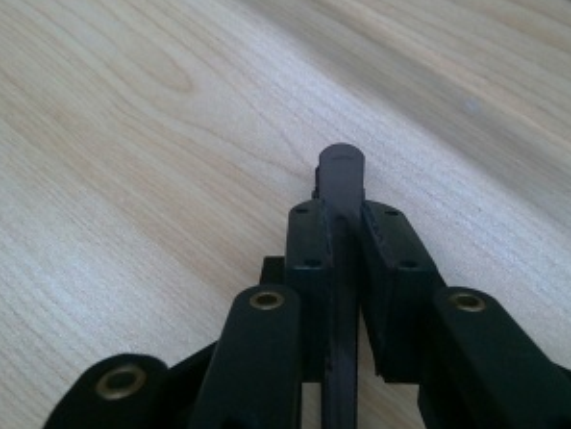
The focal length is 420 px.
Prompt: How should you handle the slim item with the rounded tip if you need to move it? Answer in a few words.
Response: Grip firmly, keep it aligned, move slowly.

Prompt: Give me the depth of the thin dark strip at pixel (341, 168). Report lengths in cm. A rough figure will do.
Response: 10

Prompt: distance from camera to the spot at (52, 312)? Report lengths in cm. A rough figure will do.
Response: 12

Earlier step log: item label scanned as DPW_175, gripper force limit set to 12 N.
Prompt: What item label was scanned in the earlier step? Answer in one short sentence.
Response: The scanned item label was DPW_175.

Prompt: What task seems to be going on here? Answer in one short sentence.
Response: You seem to be grasping a long, dark, round-ended object over a wooden surface, perhaps to pick it up or put it down.

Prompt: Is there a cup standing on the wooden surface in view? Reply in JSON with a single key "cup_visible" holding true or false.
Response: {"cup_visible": false}

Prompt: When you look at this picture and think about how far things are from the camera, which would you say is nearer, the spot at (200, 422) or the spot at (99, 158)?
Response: spot at (200, 422)

